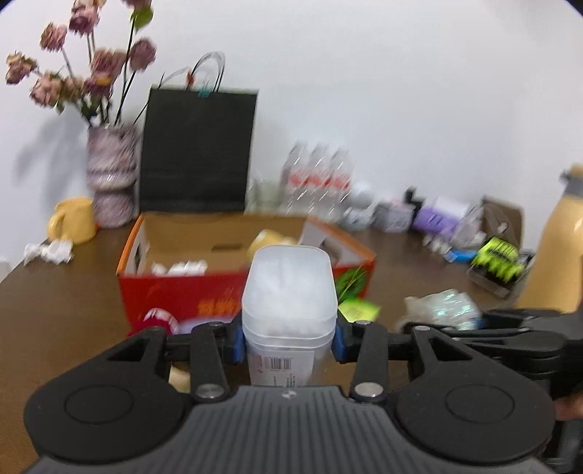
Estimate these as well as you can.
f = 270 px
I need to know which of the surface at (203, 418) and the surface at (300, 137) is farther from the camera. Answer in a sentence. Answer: The surface at (300, 137) is farther.
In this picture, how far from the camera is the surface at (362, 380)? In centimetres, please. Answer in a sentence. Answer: The camera is 6.4 cm from the surface at (362, 380).
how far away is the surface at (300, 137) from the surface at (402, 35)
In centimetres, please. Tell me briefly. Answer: Close to 54.2 cm.
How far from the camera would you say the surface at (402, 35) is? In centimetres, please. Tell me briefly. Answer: About 65.8 cm.
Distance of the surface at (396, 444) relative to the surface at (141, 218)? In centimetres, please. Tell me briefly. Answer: Somewhere around 46.7 cm.
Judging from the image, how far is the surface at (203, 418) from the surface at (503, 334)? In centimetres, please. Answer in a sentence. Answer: The distance is about 19.6 cm.
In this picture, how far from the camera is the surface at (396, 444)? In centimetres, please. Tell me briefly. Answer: About 4.0 cm.
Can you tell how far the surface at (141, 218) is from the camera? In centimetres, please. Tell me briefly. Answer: Roughly 41.1 cm from the viewpoint.
